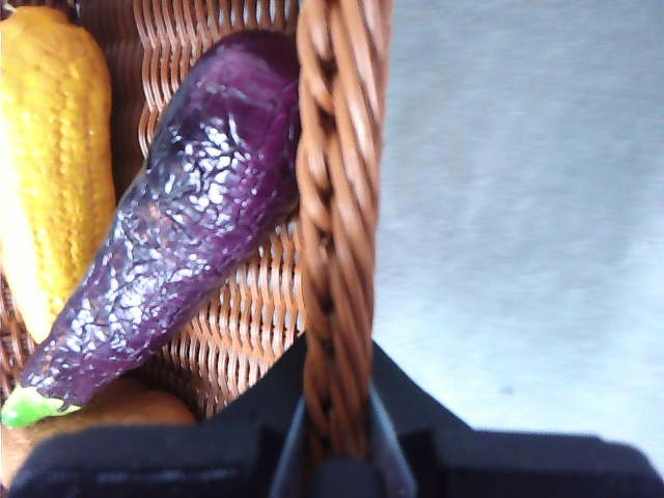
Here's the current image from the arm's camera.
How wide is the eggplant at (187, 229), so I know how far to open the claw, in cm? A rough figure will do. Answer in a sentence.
The width across the eggplant at (187, 229) works out to 4cm.
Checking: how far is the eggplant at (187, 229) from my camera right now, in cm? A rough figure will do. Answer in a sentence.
The z-distance from the camera to the eggplant at (187, 229) is 14cm.
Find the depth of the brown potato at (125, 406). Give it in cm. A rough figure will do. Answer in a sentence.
Relative to the camera, the brown potato at (125, 406) sits at a depth of 20cm.
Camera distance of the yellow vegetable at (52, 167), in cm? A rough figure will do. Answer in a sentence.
The estimated depth of the yellow vegetable at (52, 167) from the camera is 18cm.
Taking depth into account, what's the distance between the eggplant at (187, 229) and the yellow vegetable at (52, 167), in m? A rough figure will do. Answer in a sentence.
The Euclidean distance from the eggplant at (187, 229) to the yellow vegetable at (52, 167) measures 0.08m.
